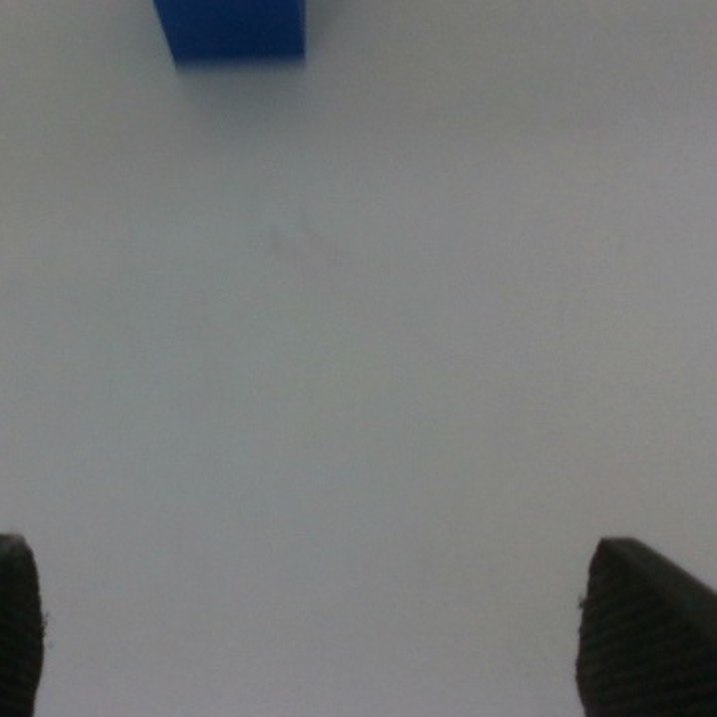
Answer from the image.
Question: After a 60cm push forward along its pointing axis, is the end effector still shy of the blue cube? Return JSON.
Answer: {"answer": false}

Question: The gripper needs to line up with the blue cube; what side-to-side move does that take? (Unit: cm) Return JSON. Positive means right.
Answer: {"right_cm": -2.6}

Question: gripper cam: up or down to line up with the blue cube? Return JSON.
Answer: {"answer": "up"}

